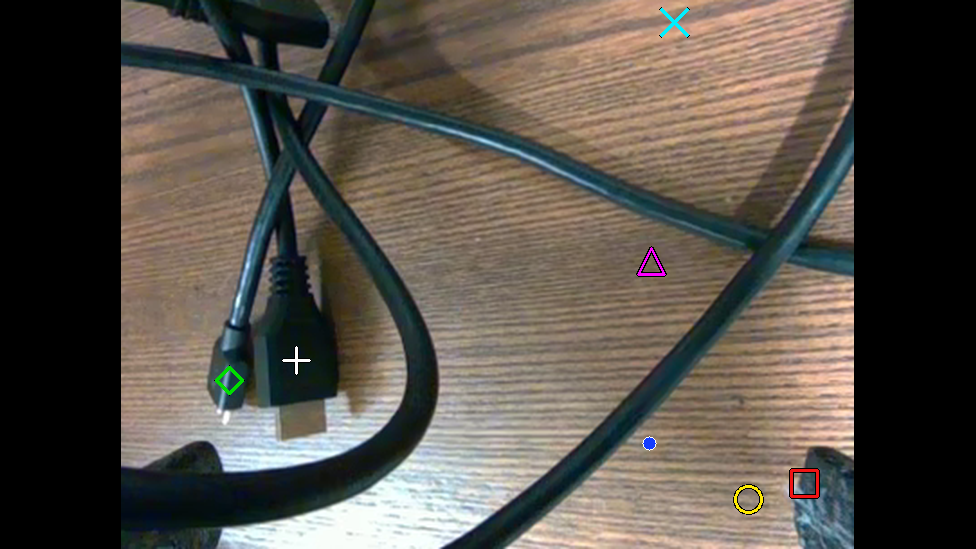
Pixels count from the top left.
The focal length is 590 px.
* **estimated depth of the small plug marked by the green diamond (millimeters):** 182
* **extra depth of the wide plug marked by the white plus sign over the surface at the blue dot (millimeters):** 33
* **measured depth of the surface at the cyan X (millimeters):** 133
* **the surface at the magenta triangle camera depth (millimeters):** 135
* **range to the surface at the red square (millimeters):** 92
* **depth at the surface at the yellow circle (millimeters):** 125
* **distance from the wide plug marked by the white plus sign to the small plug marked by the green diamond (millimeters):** 30
